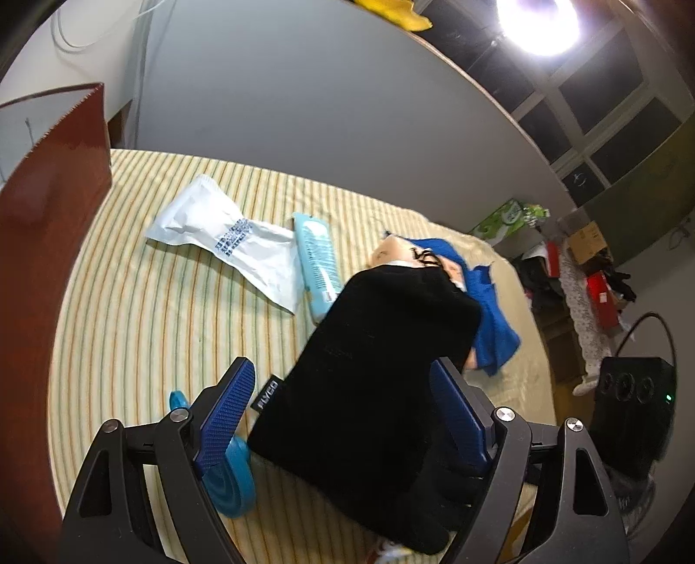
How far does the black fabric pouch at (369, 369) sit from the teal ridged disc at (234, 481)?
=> approx 9.1 cm
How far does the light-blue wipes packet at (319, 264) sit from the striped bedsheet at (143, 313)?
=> approx 13.2 cm
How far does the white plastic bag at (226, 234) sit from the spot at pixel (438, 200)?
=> approx 73.2 cm
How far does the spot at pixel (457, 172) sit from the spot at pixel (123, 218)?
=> approx 75.3 cm
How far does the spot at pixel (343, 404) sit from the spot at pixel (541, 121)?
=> approx 187.8 cm
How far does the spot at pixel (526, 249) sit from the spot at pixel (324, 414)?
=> approx 101.7 cm
